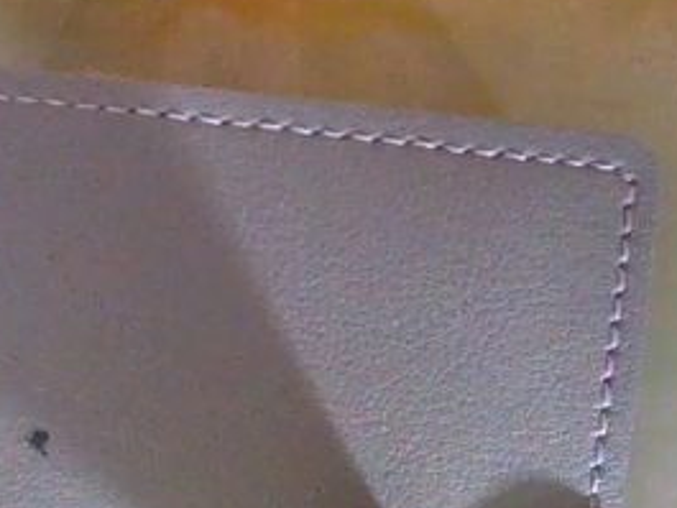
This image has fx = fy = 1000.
**Question:** How far is it from point (264, 379) over to the card holder at (266, 333), in cm? Number only.
**Answer:** 0.4

**Question:** Compute the norm of the vector from point (484, 330) to point (374, 417). In cm, please. Number only.
**Answer:** 1.4

**Question:** i need the depth for the card holder at (266, 333)
In cm, please. Number only.
**Answer:** 9.8

**Question:** What is the direct line distance between point (392, 335) and point (502, 435), in cm? Number only.
**Answer:** 1.4

**Question:** Tell me the distance between point (596, 90) and point (129, 243). In cm, please. Number only.
**Answer:** 5.4

**Question:** What is the distance between the camera and point (374, 417), in cm? Number only.
**Answer:** 9.8

**Question:** Would point (129, 243) be more than 20 centimetres from the camera in this shot? Reply YES or NO.
**Answer:** NO.

